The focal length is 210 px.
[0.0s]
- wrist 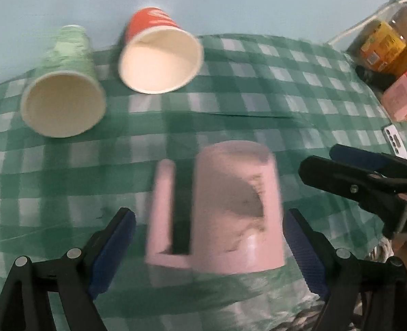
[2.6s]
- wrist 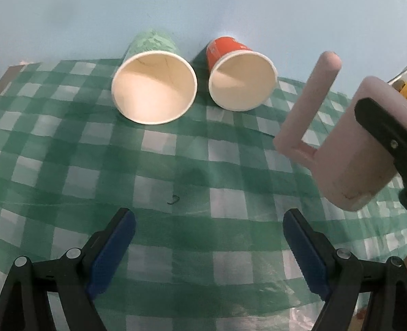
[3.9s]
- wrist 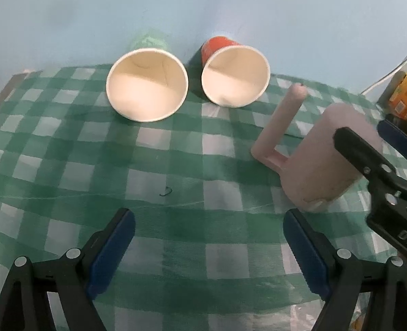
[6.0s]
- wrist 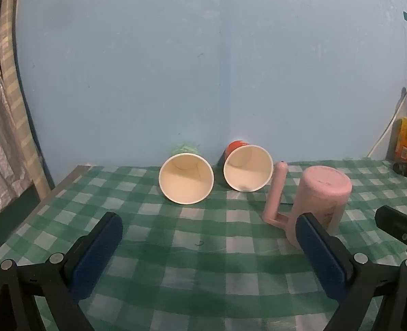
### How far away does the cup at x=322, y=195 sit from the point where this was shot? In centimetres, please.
Roughly 20.1 cm.

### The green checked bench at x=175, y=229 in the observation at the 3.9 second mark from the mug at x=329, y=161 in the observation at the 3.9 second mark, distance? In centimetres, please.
Roughly 13.7 cm.

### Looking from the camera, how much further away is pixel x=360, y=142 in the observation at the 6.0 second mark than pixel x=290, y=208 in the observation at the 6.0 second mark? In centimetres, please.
Roughly 12.5 cm.

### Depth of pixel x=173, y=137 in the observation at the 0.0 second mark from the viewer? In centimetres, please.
Roughly 21.9 cm.

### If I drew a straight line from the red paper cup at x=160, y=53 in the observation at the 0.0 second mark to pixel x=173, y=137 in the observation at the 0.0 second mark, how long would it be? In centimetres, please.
Roughly 12.2 cm.

